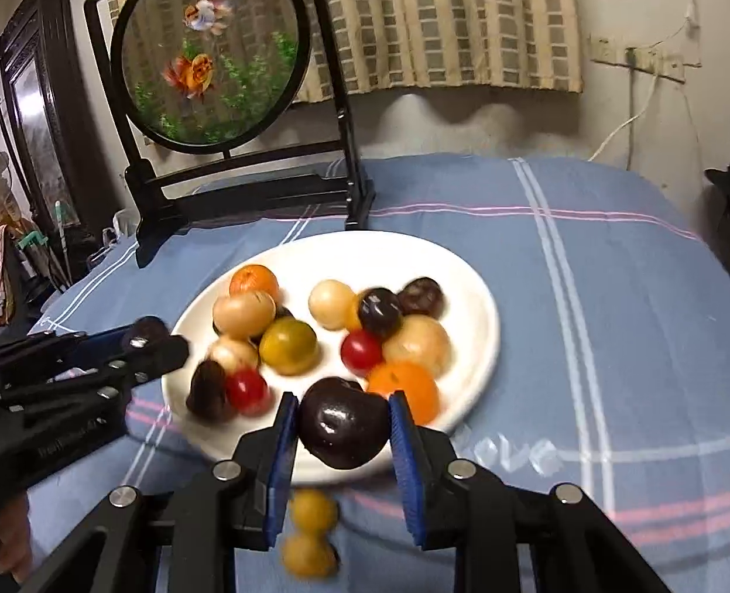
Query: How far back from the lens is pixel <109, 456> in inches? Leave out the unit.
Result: 8.5
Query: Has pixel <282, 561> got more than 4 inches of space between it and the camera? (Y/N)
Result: Y
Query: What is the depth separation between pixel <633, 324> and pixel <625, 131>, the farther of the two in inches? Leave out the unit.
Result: 20.9
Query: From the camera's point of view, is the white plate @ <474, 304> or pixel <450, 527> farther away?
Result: white plate @ <474, 304>
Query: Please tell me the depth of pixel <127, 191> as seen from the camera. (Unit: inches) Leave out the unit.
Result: 54.5
